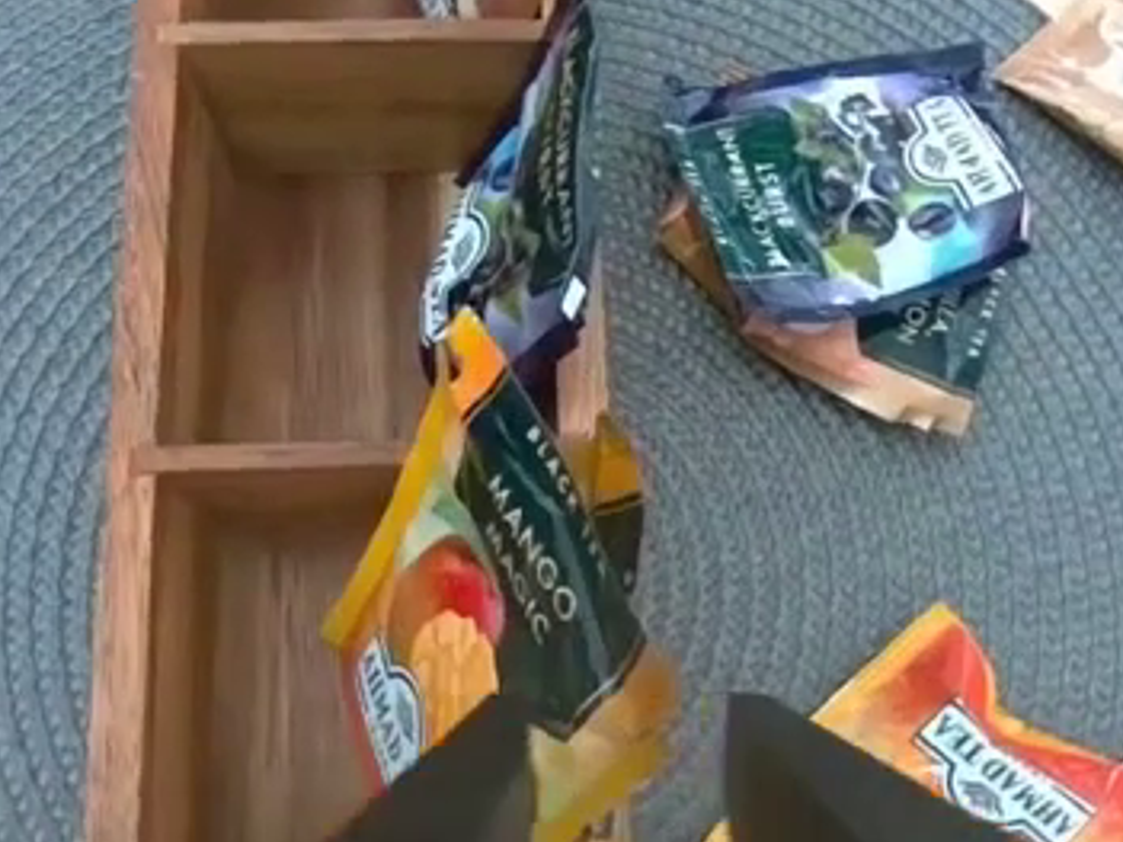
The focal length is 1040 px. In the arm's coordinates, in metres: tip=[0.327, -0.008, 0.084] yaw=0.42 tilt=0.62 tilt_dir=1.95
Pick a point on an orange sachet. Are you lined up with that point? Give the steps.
Orange sachet: pixel (500, 603)
Where the gripper would land if lowered straight down: (632, 741)
Gap right in the image ≈ -0.015 m
Gap up in the image ≈ 0.019 m
Image right, in the arm's axes = (cos(yaw), sin(yaw)) = (cos(0.42), sin(0.42)) = (0.913, 0.408)
Image up, in the arm's axes = (-sin(yaw), cos(yaw)) = (-0.408, 0.913)
Move = gap right * image right + gap up * image up = -0.015 * (0.913, 0.408) + 0.019 * (-0.408, 0.913) = (-0.021, 0.011) m
New position = tip + move = (0.327, -0.008) + (-0.021, 0.011) = (0.306, 0.003) m
Length of the move = sqrt((-0.021)^2 + 0.011^2) = 0.024 m
Lined up (within 0.02 m)? 0.024 >= 0.02, so no
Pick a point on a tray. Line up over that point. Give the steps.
Tray: pixel (132, 523)
Where the gripper would land if lowered straight down: (632, 741)
Gap right in the image ≈ -0.071 m
Gap up in the image ≈ 0.036 m
Image right, in the arm's axes = (cos(yaw), sin(yaw)) = (cos(0.42), sin(0.42)) = (0.913, 0.408)
Image up, in the arm's axes = (-sin(yaw), cos(yaw)) = (-0.408, 0.913)
Move = gap right * image right + gap up * image up = -0.071 * (0.913, 0.408) + 0.036 * (-0.408, 0.913) = (-0.080, 0.004) m
New position = tip + move = (0.327, -0.008) + (-0.080, 0.004) = (0.247, -0.004) m
Length of the move = sqrt((-0.080)^2 + 0.004^2) = 0.080 m
Lined up before moving (within 0.02 m)? 0.080 >= 0.02, so no
